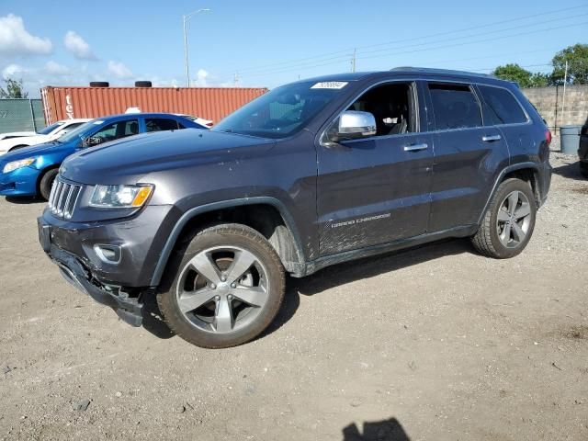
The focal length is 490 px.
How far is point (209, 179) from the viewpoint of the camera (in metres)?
3.04

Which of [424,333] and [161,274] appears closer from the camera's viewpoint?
[161,274]

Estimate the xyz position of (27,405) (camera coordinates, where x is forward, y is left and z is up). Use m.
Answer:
(2.75, 1.49, -1.04)

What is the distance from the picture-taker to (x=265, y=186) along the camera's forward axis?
321 centimetres

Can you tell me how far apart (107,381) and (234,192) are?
1.39 meters

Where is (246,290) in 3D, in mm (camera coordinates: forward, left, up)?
(3281, 315, -468)

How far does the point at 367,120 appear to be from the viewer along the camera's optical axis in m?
3.46

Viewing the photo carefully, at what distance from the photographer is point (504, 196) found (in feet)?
15.6

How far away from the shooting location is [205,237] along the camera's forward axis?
3107 mm

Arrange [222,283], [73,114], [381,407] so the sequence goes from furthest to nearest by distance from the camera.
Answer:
[73,114] > [222,283] > [381,407]

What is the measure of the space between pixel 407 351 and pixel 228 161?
5.66 ft

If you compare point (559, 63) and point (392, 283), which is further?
point (559, 63)

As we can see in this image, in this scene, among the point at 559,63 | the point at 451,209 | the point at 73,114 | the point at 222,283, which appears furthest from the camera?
the point at 559,63

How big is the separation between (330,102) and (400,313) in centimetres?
172

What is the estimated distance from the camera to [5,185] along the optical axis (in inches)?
330

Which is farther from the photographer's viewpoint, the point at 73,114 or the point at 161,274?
the point at 73,114

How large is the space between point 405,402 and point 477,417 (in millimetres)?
375

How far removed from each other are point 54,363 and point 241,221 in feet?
5.04

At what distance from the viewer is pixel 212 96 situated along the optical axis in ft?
68.0

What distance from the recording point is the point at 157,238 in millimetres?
2898

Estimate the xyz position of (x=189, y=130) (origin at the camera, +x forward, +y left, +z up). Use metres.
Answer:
(4.09, 0.87, 0.74)

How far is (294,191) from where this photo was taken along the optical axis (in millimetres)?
3344

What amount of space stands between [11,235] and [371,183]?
5.01 m
